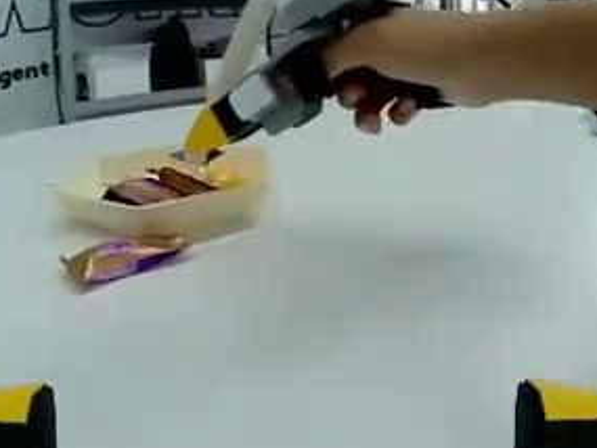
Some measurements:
The camera is separated from the point at (495, 348) by 0.204 meters.
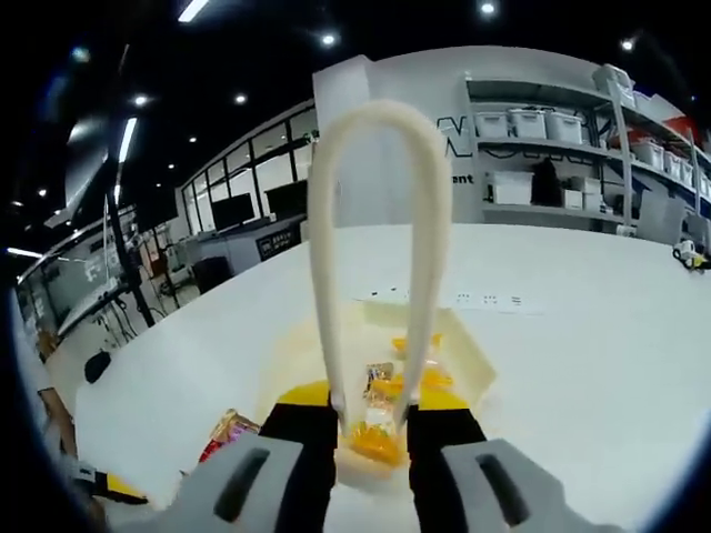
The camera is separated from the point at (237, 144) by 3.364 meters.
